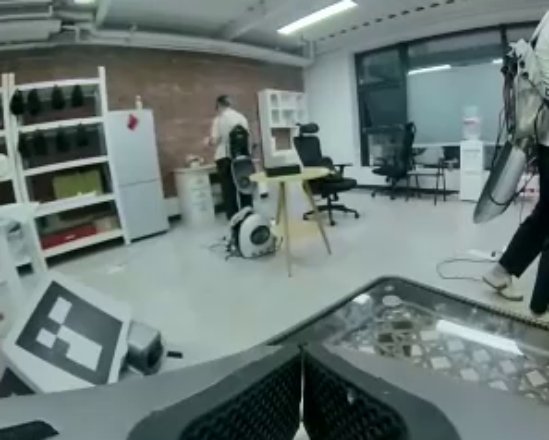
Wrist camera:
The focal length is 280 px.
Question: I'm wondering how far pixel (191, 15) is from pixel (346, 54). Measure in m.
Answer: 2.78 m

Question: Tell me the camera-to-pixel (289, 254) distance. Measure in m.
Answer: 2.06 m

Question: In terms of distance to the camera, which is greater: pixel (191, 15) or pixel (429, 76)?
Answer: Pixel (429, 76)

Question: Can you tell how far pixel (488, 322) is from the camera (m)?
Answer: 0.33 m

